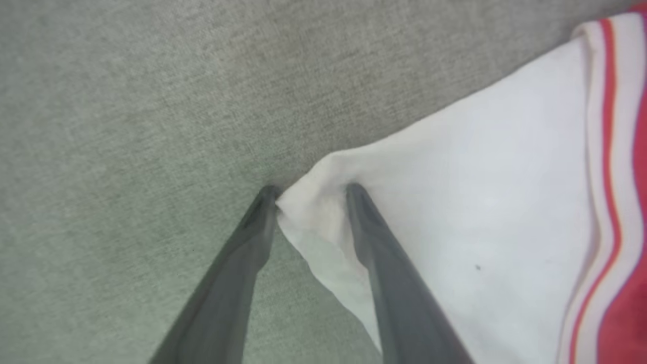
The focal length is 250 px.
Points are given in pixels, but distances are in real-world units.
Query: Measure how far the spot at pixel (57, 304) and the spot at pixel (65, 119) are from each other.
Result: 81 millimeters or so.
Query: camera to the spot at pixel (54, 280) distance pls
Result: The spot at pixel (54, 280) sits about 98 millimeters away.
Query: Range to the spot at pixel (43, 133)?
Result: The spot at pixel (43, 133) sits about 86 millimeters away.
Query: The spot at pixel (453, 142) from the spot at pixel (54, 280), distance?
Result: Approximately 173 millimeters.
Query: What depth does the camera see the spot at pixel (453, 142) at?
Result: Estimated at 93 millimeters.
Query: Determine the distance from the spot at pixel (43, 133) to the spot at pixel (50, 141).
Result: They're about 4 millimeters apart.
